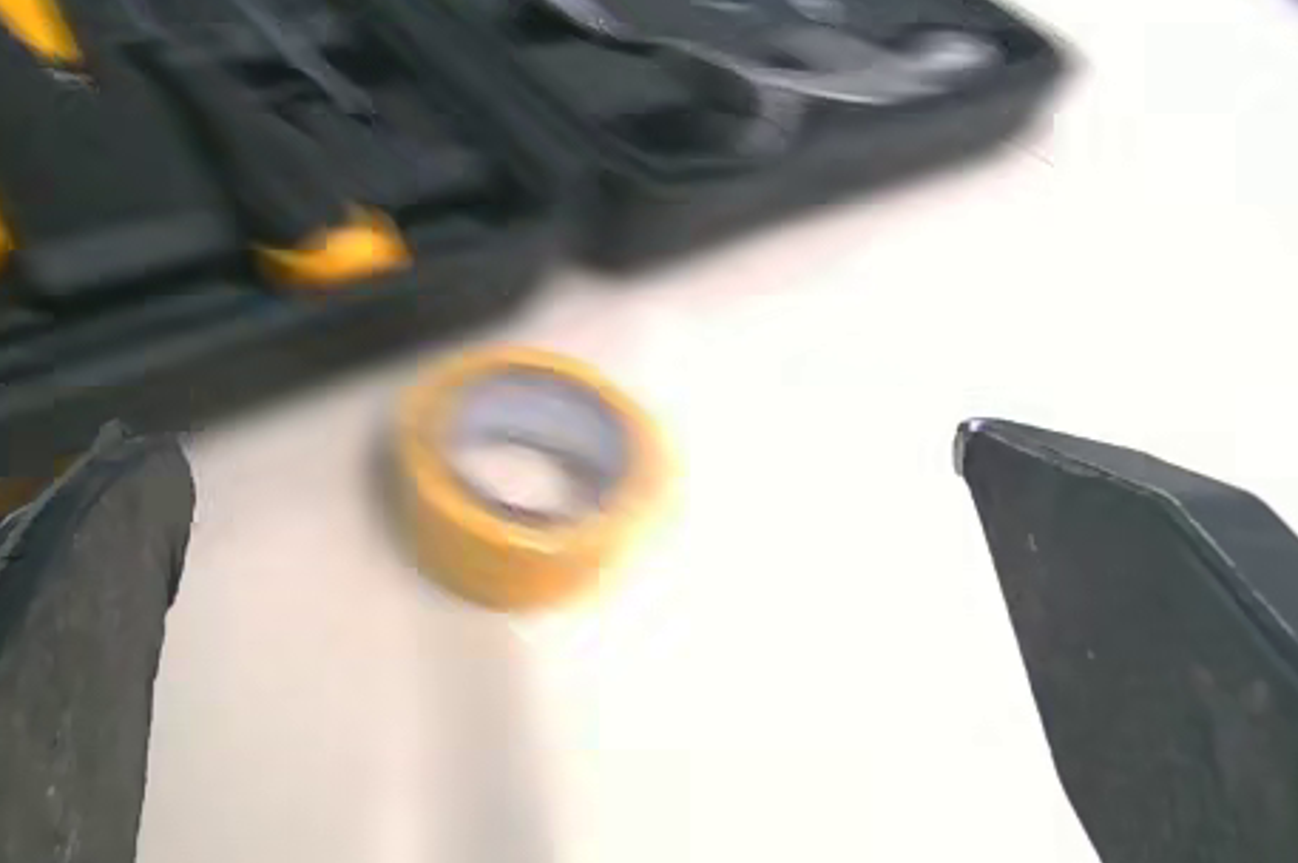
> How wide does the yellow tape roll measure? I need it in cm.
4.6 cm
> How far is the yellow tape roll from me, looking through this camera? I need it in cm.
20.5 cm
